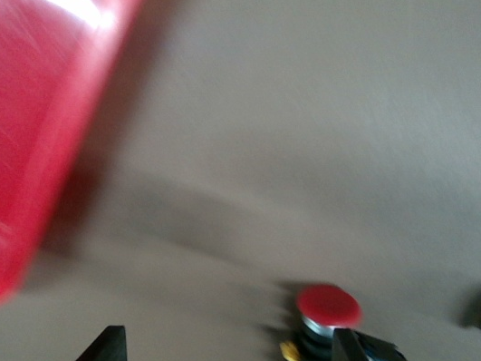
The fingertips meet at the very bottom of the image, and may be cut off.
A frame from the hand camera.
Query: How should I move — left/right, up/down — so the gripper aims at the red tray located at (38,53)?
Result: Shift 0.100 m left and 0.144 m up.
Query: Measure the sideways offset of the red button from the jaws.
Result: Around 0.056 m right.
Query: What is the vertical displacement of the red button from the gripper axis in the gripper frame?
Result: Around 0.003 m up, I think.
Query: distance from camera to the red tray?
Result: The depth is 0.180 m.
